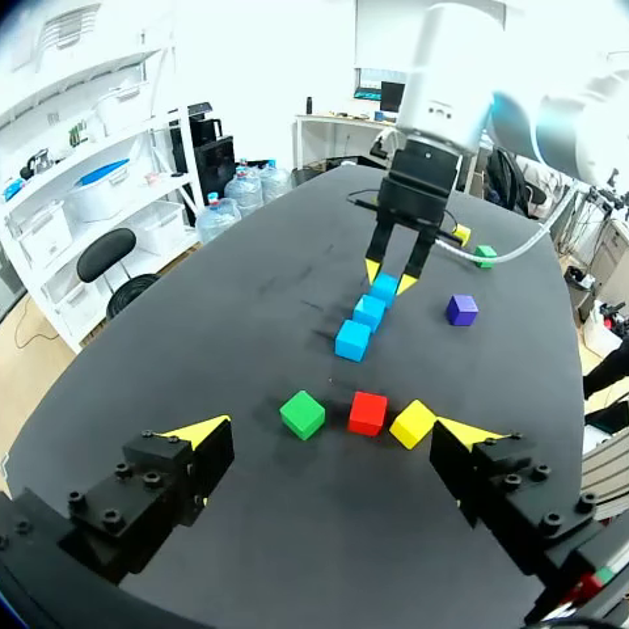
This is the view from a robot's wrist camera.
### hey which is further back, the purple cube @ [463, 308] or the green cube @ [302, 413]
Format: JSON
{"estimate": "purple cube"}

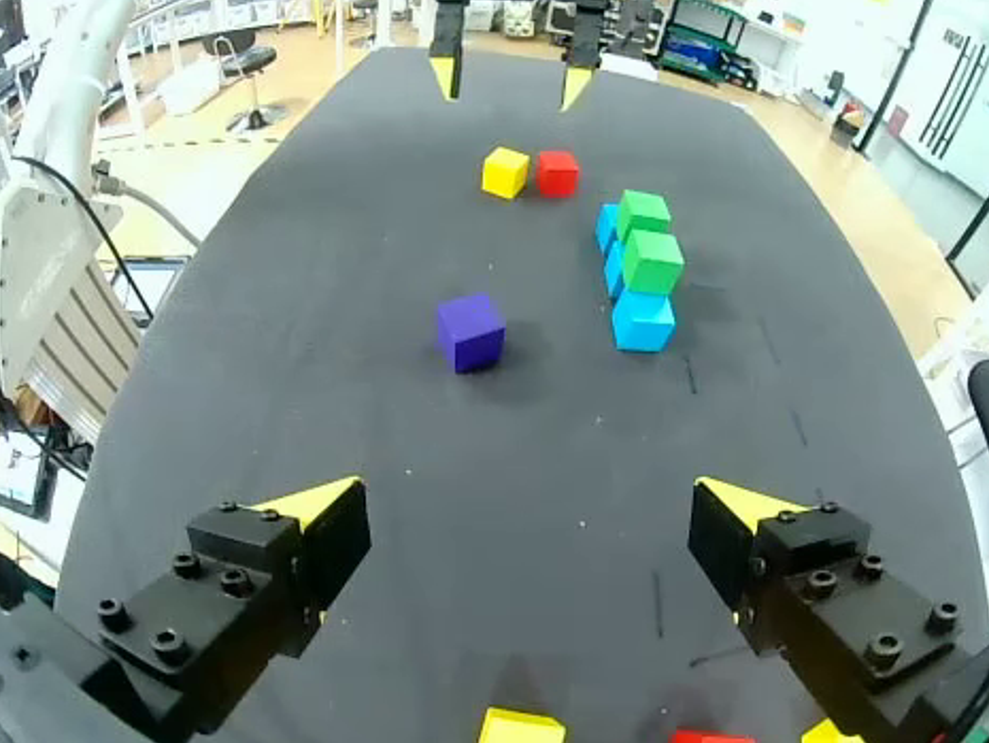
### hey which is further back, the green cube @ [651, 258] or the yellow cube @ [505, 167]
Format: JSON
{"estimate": "yellow cube"}

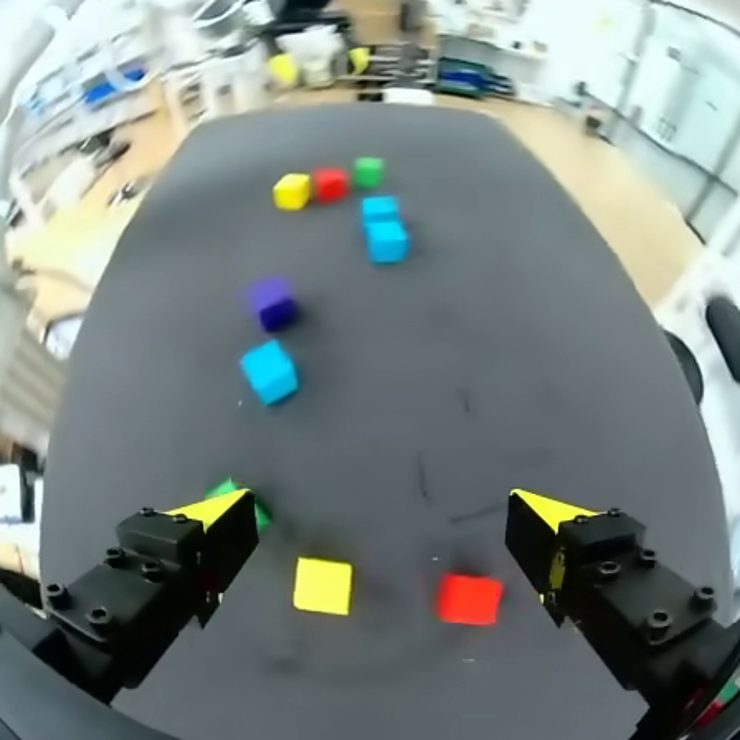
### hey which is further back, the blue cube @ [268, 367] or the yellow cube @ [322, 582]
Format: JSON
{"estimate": "blue cube"}

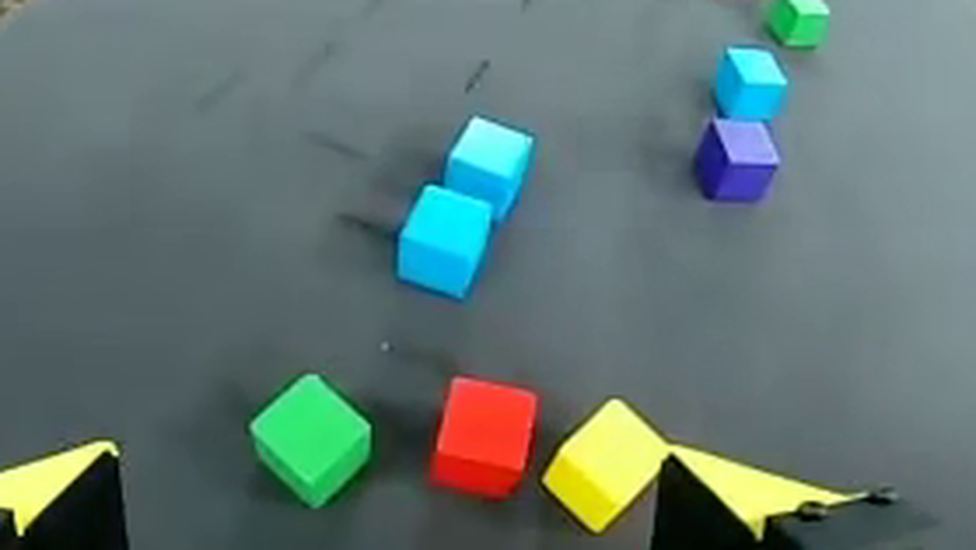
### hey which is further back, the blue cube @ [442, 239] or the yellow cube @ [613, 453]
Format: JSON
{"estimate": "blue cube"}

